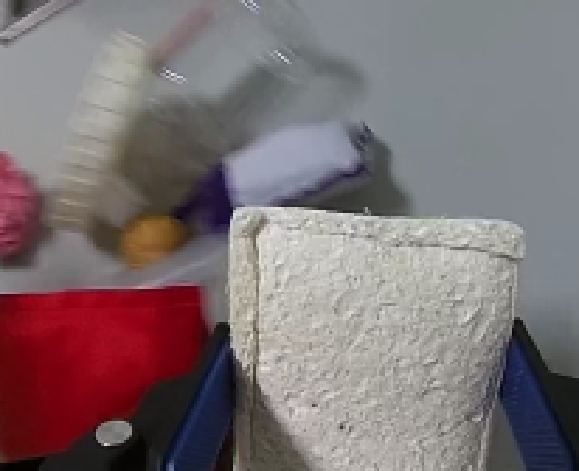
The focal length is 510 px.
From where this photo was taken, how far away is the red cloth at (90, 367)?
0.171 m.
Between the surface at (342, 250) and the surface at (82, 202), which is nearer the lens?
The surface at (342, 250).
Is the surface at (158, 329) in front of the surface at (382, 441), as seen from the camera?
No.
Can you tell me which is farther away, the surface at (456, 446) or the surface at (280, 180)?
The surface at (280, 180).
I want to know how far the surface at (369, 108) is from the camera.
0.248 m.
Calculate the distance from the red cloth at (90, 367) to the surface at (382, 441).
0.114 m.
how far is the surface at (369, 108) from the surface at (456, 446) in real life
0.183 m.
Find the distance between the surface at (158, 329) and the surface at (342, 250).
0.085 m.
